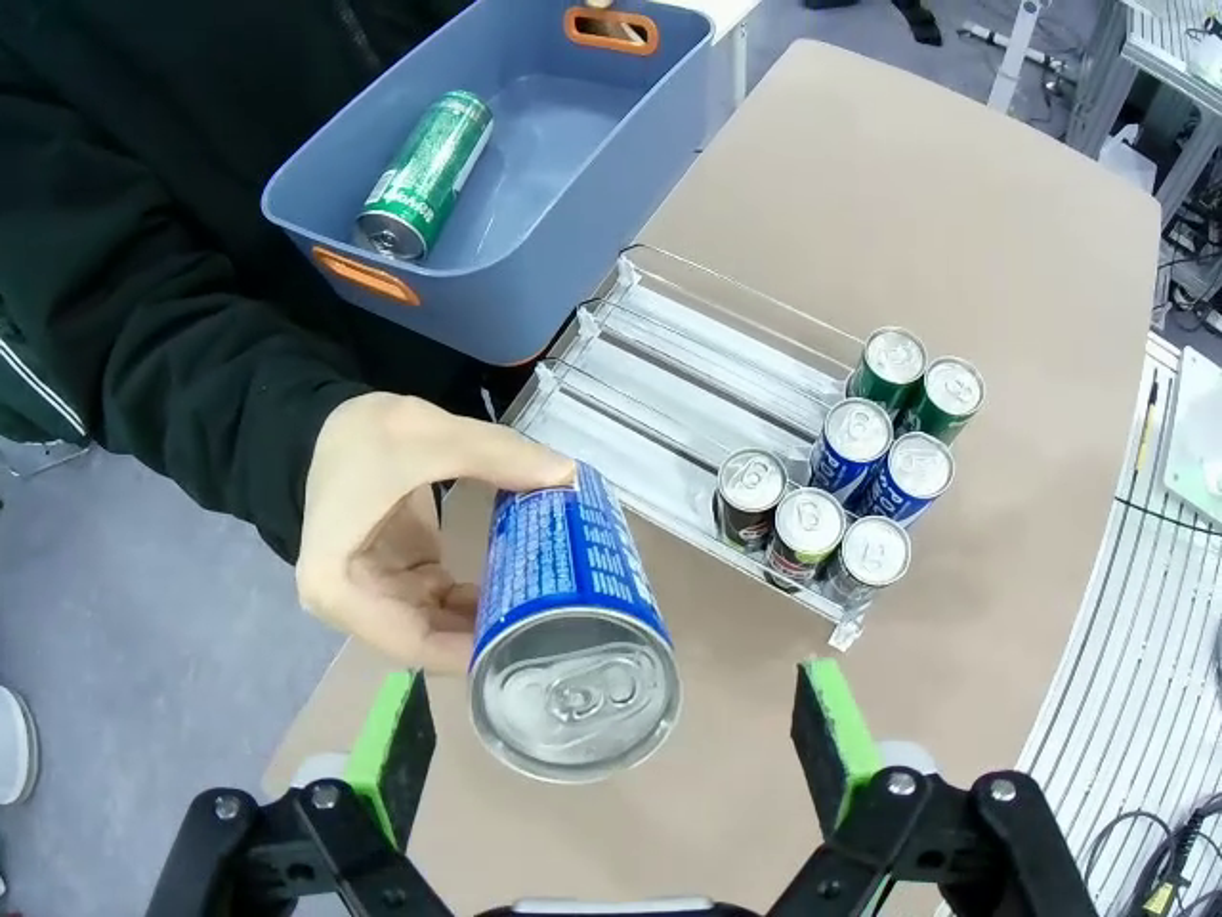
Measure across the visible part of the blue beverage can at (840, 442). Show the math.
Actual span: about 4.7 cm
Opposite edges: (821, 432), (877, 462)
Span in the image = sqrt((877 - 821)^2 + (462 - 432)^2) = 64 px
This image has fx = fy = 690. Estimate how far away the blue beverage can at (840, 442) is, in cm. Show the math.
Distance from the camera = focal length * actual span / span in the image = 690 * 4.7 / 64 = 50.7 cm
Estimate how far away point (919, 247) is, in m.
0.704
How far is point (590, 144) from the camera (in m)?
0.471
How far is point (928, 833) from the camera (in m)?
0.089
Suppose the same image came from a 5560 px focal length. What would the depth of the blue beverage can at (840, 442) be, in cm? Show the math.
Distance from the camera = focal length * actual span / span in the image = 5560 * 4.7 / 64 = 408.3 cm
